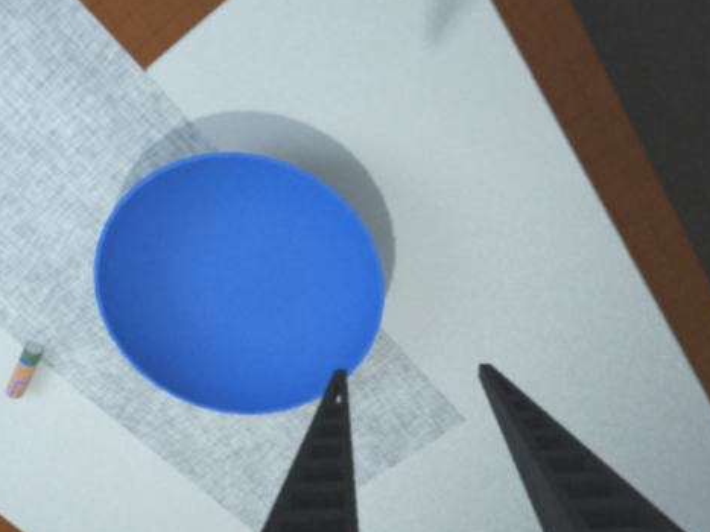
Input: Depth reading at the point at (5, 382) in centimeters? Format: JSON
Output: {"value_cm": 42.8}
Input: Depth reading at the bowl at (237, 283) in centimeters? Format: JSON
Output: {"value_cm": 39.5}
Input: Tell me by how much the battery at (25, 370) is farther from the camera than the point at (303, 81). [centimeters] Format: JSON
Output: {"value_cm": 6.2}
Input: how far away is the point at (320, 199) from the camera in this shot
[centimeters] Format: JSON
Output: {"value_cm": 35.1}
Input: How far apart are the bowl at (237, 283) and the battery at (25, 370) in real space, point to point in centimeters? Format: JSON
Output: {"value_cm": 18.8}
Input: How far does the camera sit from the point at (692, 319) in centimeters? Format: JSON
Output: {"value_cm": 113.9}
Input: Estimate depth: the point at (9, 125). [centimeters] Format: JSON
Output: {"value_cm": 34.9}
